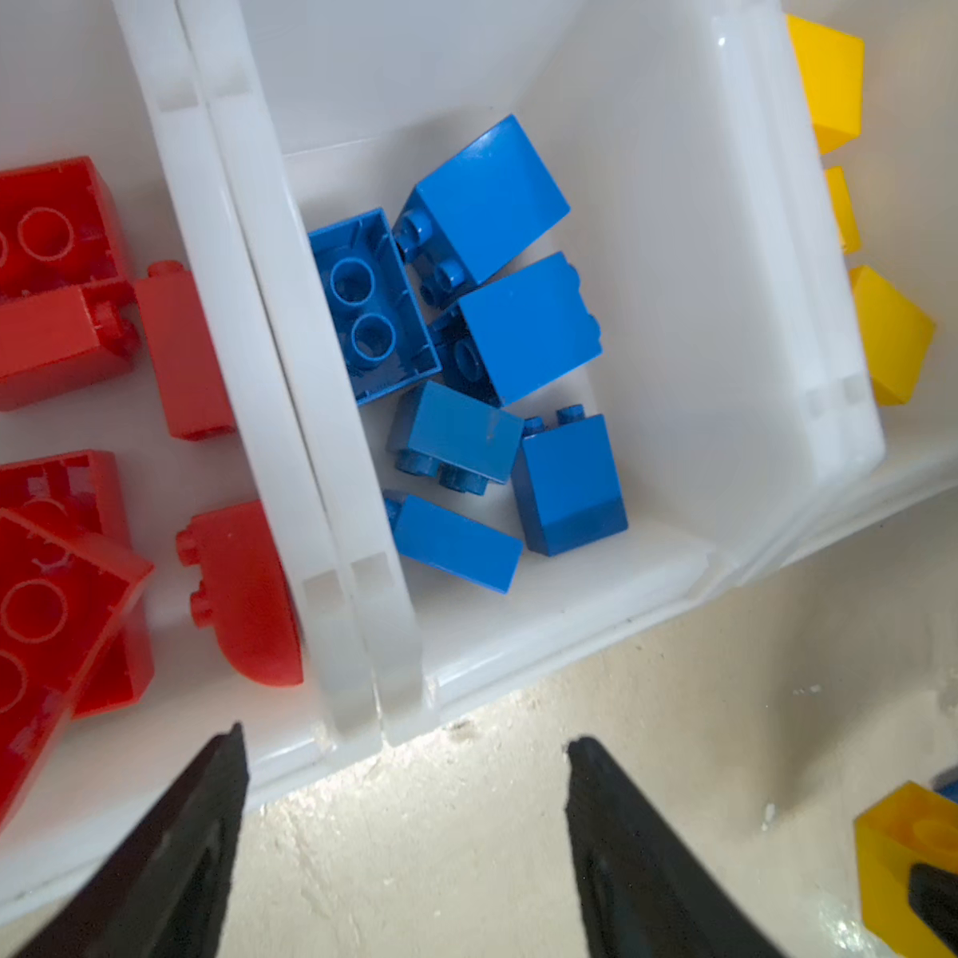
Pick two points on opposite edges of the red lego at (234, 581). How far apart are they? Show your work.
Real span ≈ 4.4 cm
Edges: (218, 510), (259, 683)
Apparent span = √((259 - 218)² + (683 - 510)²) = 178 px
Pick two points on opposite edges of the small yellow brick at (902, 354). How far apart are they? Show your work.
Real span ≈ 4.0 cm
Edges: (888, 282), (911, 397)
Apparent span = √((911 - 888)² + (397 - 282)²) = 117 px
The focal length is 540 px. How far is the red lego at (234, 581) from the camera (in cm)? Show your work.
Depth = focal length · real span / apparent span = 540 · 4.4 / 178 = 13.3 cm
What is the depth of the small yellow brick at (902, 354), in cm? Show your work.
Depth = focal length · real span / apparent span = 540 · 4.0 / 117 = 18.5 cm
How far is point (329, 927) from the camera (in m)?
0.179
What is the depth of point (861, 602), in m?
0.229
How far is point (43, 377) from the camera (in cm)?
14.0
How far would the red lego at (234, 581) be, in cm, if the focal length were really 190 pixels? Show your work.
Depth = focal length · real span / apparent span = 190 · 4.4 / 178 = 4.7 cm
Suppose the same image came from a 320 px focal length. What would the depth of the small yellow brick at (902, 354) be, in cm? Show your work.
Depth = focal length · real span / apparent span = 320 · 4.0 / 117 = 10.9 cm
